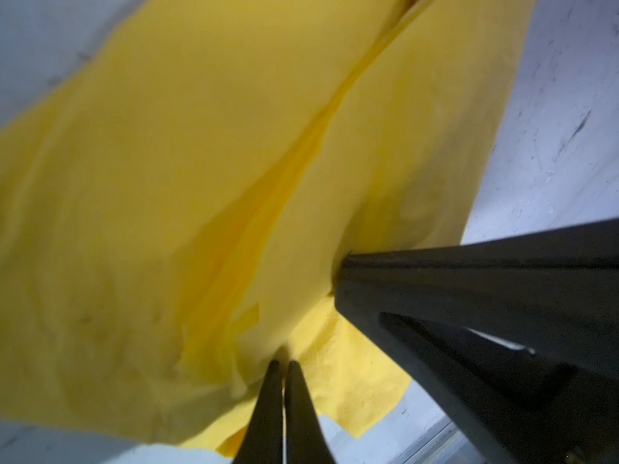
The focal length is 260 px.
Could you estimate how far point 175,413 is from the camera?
0.239 ft

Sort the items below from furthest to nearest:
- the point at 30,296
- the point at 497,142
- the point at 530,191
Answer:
the point at 530,191 → the point at 497,142 → the point at 30,296

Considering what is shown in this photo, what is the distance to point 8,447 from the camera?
56 mm

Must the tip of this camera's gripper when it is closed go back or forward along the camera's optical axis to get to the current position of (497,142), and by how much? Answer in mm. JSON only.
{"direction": "forward", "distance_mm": 25}

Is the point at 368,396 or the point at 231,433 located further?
the point at 368,396

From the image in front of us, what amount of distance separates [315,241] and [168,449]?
0.268 feet

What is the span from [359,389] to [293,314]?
6.6 centimetres

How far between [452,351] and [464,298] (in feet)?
0.099

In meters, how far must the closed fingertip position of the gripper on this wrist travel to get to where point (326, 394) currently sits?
0.026

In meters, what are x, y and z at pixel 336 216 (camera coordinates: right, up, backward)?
(0.007, 0.004, -0.078)

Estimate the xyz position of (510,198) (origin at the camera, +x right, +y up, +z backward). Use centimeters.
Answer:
(10.6, 1.7, -14.9)

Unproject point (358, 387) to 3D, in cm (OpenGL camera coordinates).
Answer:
(2.1, -6.6, -12.1)

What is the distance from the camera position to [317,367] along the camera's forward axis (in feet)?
0.333

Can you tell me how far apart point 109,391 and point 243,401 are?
0.041 metres

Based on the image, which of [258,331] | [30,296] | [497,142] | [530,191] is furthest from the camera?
[530,191]

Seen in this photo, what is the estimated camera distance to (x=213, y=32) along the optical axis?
0.048 metres

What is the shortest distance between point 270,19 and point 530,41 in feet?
0.355

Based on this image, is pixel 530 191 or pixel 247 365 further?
pixel 530 191

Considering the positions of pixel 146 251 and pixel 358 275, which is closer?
pixel 146 251

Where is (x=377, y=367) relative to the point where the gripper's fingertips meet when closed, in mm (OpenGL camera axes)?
(39, -8, -28)

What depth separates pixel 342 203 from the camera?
7.8 centimetres

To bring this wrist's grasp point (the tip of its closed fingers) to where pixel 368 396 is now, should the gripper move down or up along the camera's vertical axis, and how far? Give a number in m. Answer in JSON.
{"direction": "down", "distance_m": 0.024}

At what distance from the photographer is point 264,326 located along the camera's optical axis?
0.250 feet

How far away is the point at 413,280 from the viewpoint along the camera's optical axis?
0.235 feet

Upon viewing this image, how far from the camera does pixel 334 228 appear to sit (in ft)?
0.261

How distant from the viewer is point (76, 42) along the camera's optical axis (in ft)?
0.127
